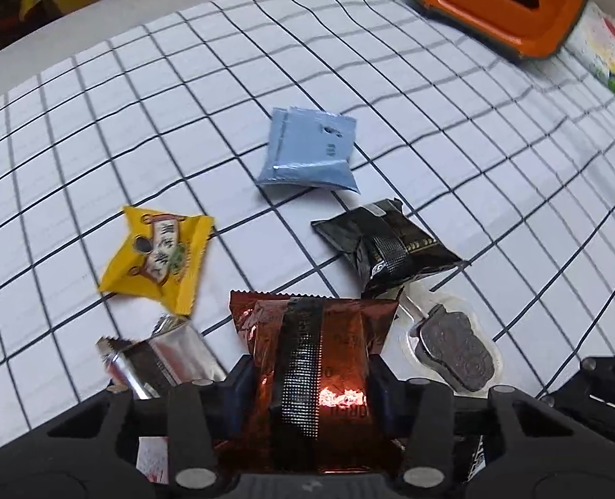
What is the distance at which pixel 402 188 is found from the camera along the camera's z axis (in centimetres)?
25.1

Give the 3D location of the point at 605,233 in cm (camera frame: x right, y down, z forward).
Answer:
(25.5, -1.8, 26.1)

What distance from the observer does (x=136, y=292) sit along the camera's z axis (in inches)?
7.53

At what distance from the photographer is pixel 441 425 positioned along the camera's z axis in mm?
74

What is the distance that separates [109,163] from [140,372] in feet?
0.514

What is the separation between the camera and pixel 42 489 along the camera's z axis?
46 mm

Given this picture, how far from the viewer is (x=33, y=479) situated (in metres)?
0.047

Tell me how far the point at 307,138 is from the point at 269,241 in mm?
71

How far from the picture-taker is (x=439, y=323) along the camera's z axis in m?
0.202

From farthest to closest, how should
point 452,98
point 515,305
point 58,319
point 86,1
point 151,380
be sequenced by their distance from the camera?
point 86,1, point 452,98, point 515,305, point 58,319, point 151,380

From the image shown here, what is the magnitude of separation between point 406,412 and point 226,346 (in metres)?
0.118

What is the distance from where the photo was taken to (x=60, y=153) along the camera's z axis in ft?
0.781

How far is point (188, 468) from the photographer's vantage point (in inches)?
2.36

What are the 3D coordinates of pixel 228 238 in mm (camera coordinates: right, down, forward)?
(-45, -7, 220)

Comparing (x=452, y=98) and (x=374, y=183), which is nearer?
(x=374, y=183)

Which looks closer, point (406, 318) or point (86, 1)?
point (406, 318)

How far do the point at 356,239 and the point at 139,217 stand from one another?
0.115m
